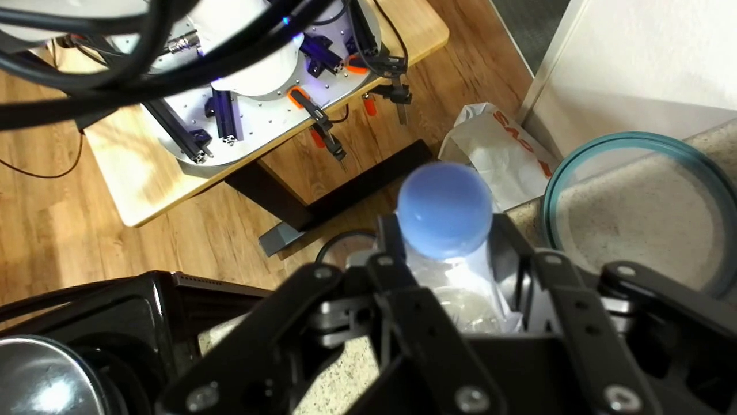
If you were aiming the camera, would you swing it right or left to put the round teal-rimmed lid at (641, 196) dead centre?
right

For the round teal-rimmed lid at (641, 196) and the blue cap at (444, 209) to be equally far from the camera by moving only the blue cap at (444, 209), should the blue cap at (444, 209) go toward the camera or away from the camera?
away from the camera

